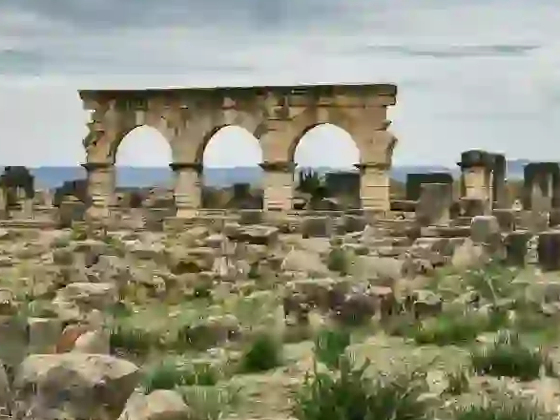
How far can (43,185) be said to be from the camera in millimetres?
38626

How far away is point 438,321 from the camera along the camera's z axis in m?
10.0

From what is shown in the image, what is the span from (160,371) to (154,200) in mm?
22741

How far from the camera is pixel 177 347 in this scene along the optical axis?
369 inches

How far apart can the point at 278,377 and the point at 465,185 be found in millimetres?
18304

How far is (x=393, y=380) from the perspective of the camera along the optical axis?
23.2 feet

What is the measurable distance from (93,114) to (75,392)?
22.4 m

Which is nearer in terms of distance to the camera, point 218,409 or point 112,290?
point 218,409

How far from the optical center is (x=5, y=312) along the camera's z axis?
10.9 meters

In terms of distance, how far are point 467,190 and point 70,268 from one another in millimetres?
13051

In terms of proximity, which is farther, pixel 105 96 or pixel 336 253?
pixel 105 96

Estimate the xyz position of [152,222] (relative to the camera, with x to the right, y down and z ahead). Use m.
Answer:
(-2.58, 0.26, 24.26)

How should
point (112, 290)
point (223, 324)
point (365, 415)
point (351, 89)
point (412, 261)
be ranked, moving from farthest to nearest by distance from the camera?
point (351, 89)
point (412, 261)
point (112, 290)
point (223, 324)
point (365, 415)

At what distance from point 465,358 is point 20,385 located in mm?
3428

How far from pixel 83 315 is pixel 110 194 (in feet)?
59.4

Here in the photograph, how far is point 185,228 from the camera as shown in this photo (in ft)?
73.0

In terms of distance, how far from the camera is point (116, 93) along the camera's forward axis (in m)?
27.9

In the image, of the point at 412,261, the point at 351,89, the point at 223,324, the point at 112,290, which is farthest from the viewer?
the point at 351,89

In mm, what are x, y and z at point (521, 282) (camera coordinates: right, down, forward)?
(2793, 833, 13810)

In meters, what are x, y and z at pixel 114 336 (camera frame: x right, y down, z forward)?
(-1.28, 0.98, 9.38)

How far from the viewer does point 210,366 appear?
8.17 m

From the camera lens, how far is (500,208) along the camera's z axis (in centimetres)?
2534
